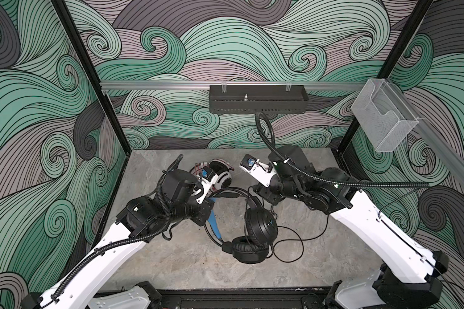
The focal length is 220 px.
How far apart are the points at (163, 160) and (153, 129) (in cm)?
17.1
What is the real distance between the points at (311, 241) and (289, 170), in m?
0.567
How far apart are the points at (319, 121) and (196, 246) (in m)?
0.870
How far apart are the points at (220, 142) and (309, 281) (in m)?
0.777
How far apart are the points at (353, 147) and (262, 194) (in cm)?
86.9
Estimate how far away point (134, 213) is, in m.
0.442
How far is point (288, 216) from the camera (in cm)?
98.0
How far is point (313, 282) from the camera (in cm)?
81.0
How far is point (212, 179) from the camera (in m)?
0.599
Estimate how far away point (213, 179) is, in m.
0.599
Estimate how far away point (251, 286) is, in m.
0.800
